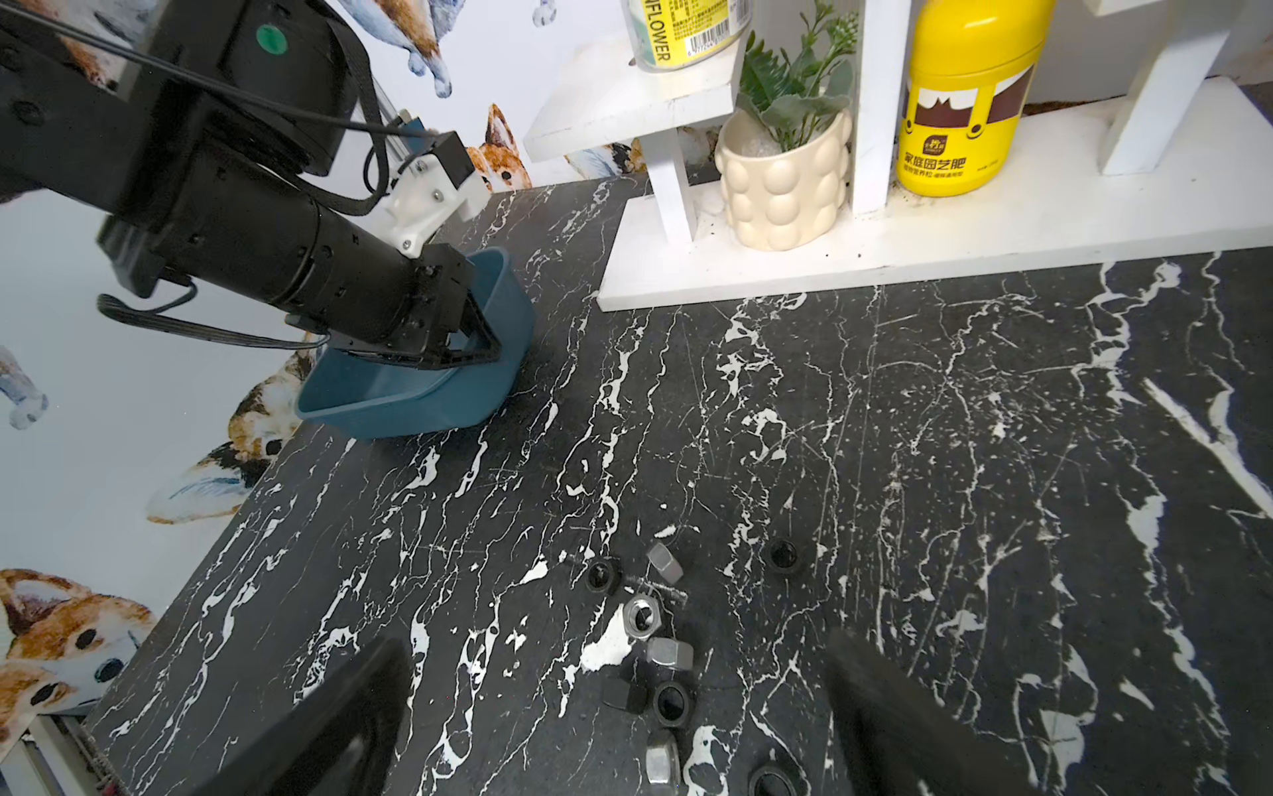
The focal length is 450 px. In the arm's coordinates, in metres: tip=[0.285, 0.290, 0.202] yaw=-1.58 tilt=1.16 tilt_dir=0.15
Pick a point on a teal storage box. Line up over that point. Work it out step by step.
Teal storage box: pixel (412, 399)
Spot straight below the gripper: (745, 729)
Error right in the picture: about -0.219 m
Error up in the picture: about 0.204 m
Picture right, in the arm's axes = (cos(yaw), sin(yaw)) = (cos(-1.58), sin(-1.58)) = (-0.009, -1.000)
Picture up, in the arm's axes = (-sin(yaw), cos(yaw)) = (1.000, -0.009)
Move = error right * picture right + error up * picture up = -0.219 * (-0.009, -1.000) + 0.204 * (1.000, -0.009) = (0.206, 0.217) m
Target = tip + move = (0.285, 0.290) + (0.206, 0.217) = (0.491, 0.507) m
Distance to move = sqrt(0.206^2 + 0.217^2) = 0.299 m
Lined up before the move (within 0.02 m)? 0.299 >= 0.02, so no
